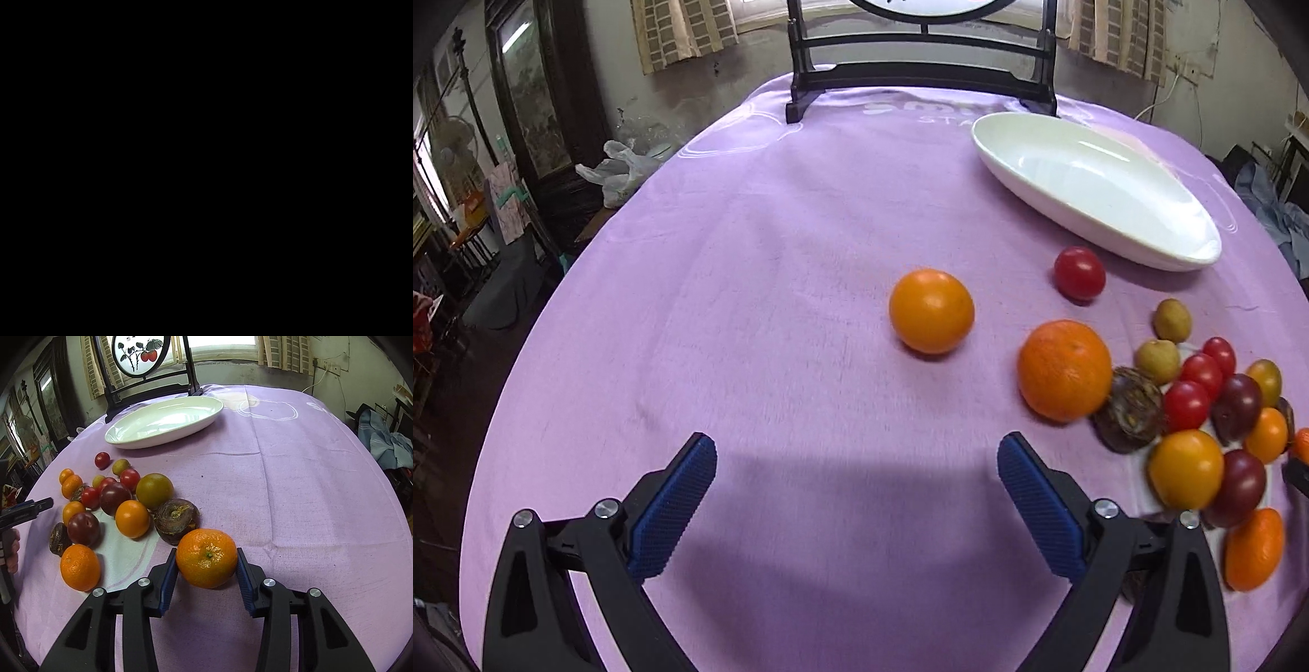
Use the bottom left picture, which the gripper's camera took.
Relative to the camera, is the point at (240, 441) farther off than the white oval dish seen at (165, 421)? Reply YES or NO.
NO
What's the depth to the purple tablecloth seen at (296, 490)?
Approx. 15.6 cm
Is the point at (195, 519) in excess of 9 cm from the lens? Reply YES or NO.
YES
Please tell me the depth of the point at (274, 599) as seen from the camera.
Approx. 6.2 cm
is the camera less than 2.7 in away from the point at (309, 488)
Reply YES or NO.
NO
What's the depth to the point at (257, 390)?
Approx. 38.9 cm
